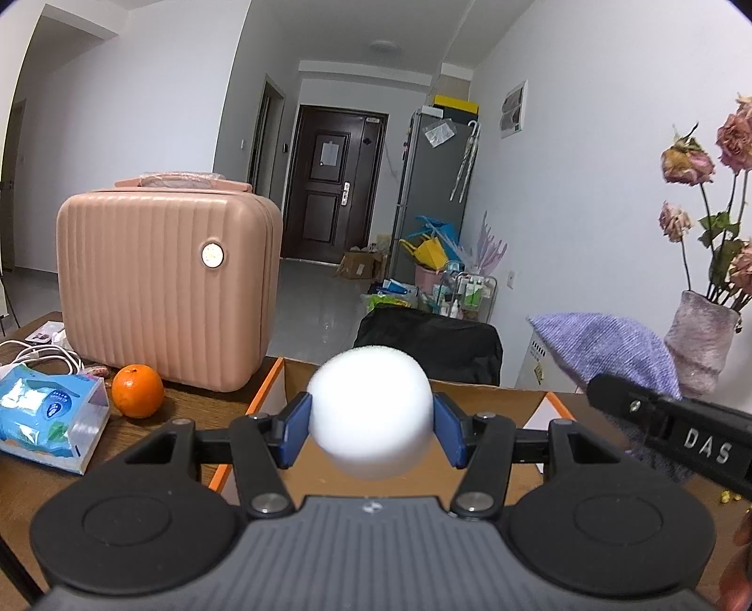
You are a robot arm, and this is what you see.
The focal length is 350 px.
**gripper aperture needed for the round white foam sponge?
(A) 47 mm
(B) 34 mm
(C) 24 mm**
A

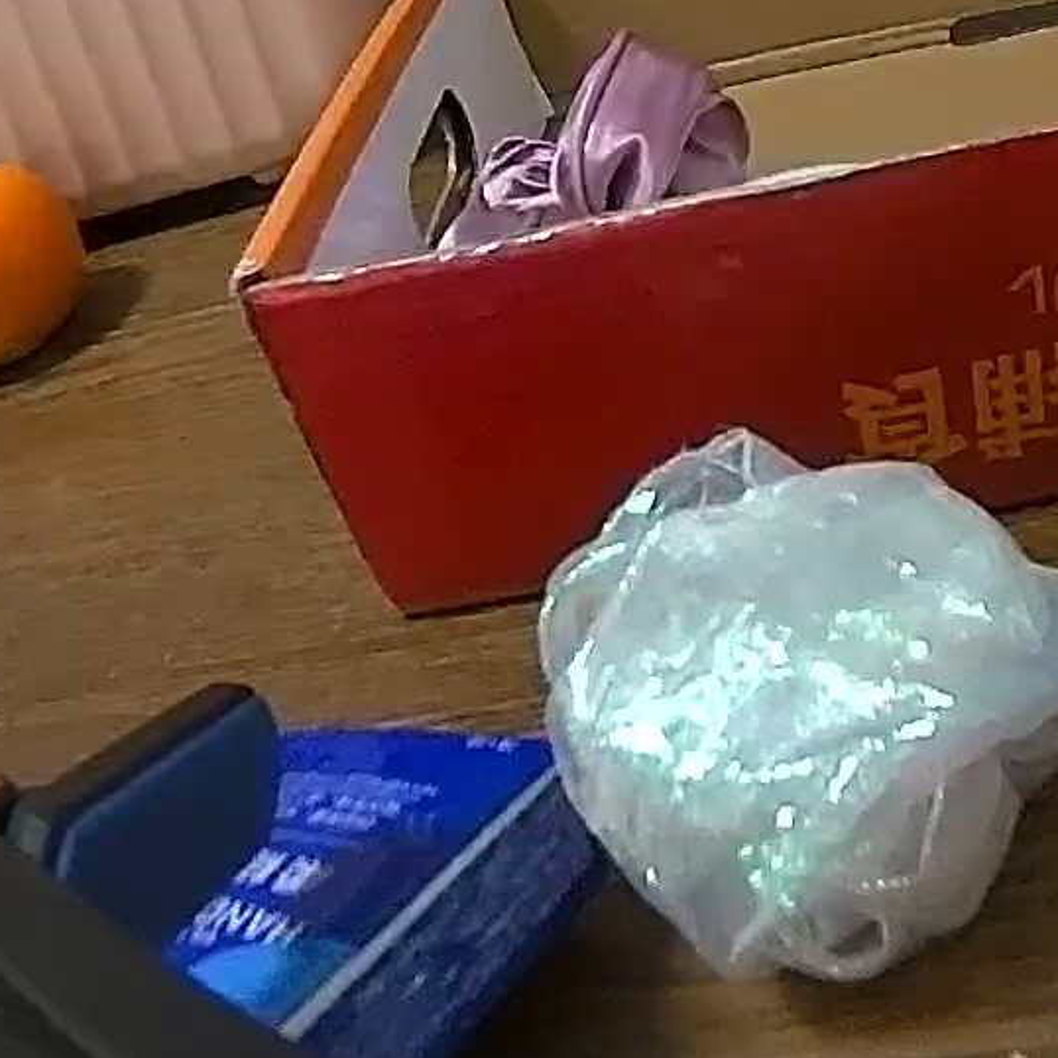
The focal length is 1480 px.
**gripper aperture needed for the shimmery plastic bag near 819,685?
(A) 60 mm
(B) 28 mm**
A

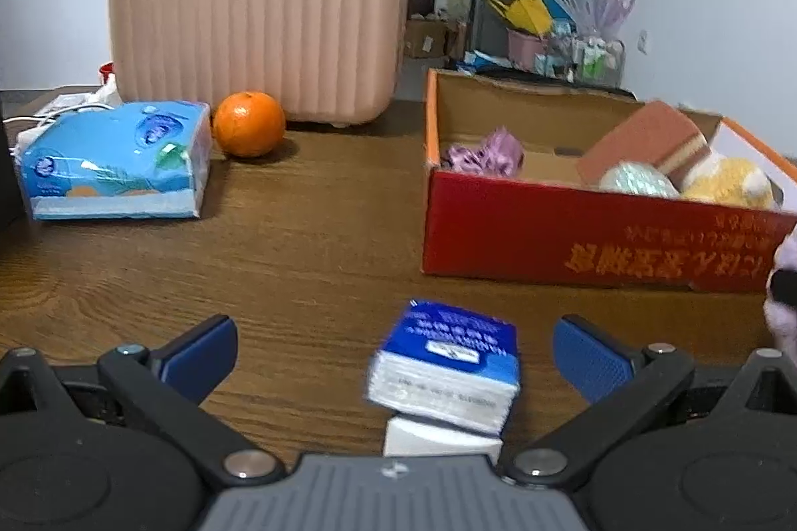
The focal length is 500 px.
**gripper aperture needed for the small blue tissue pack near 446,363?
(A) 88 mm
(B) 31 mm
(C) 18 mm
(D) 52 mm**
D

